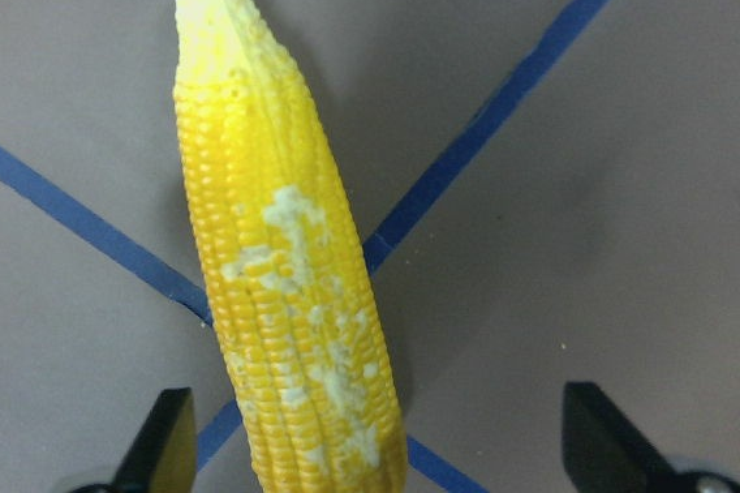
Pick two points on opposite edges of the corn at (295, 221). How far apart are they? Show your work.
Physical span ≈ 4.2 cm
Edges: (197, 247), (349, 208)
Span in the image = √((349 - 197)² + (247 - 208)²) = 157 px
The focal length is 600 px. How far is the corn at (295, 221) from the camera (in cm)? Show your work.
Distance from the camera = focal length · physical span / span in the image = 600 · 4.2 / 157 = 16.1 cm
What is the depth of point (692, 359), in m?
0.205
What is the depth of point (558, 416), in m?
0.214
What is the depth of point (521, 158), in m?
0.187
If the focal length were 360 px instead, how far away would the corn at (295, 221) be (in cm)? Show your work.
Distance from the camera = focal length · physical span / span in the image = 360 · 4.2 / 157 = 9.6 cm
